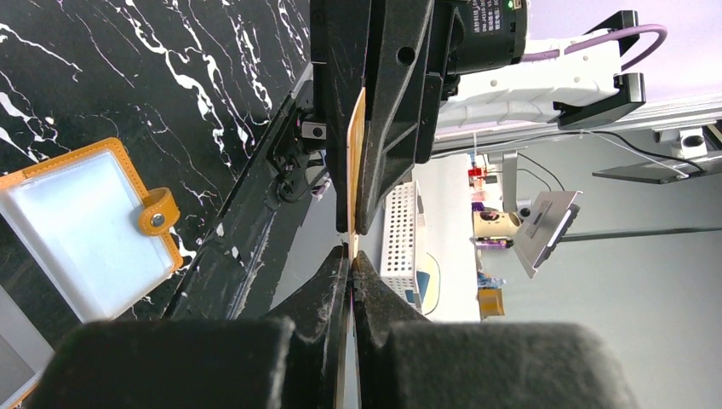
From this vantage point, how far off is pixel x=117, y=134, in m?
0.260 metres
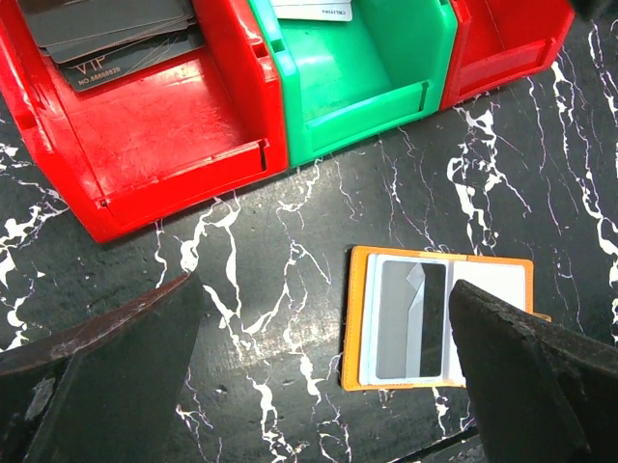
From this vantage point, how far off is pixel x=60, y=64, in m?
0.247 metres
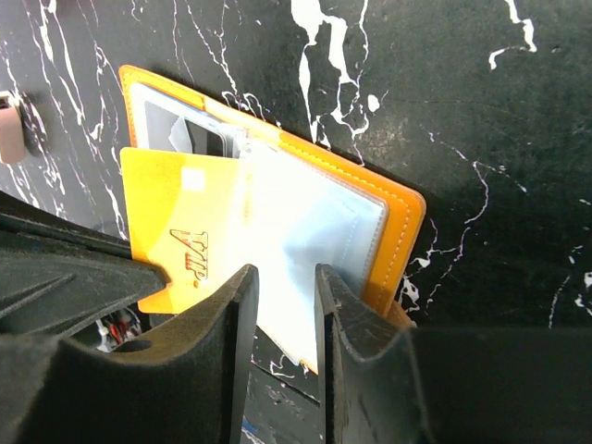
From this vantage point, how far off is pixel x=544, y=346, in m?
0.033 metres
